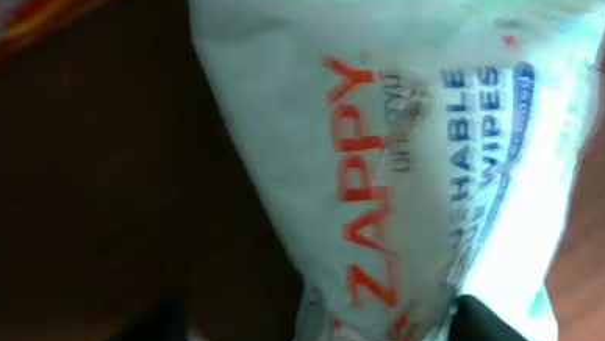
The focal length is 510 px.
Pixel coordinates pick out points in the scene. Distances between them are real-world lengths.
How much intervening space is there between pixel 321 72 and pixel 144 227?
0.045 meters

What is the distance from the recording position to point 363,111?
7.7 centimetres

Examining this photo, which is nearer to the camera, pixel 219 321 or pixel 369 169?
pixel 369 169

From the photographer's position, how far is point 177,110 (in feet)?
0.305

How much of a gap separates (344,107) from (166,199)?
0.130 ft

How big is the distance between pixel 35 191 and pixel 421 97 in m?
0.066

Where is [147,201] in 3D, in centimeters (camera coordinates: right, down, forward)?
(-2.8, 0.5, 9.4)

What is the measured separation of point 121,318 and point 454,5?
82 millimetres

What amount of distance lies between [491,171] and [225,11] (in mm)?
49

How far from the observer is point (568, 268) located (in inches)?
5.23

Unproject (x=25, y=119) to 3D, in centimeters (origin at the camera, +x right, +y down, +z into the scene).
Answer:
(-4.6, -0.9, 8.5)

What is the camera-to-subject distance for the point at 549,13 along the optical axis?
3.40 inches

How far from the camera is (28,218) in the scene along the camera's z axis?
0.287 feet

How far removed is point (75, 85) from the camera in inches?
3.41

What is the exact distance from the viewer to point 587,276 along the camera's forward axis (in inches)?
5.35

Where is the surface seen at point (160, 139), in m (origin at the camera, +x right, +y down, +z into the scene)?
(-0.026, -0.006, 0.093)

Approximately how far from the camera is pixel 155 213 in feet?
0.312

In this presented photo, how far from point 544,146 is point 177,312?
0.232 ft

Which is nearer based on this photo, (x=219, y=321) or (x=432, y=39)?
(x=432, y=39)

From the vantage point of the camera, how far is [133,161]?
0.092m
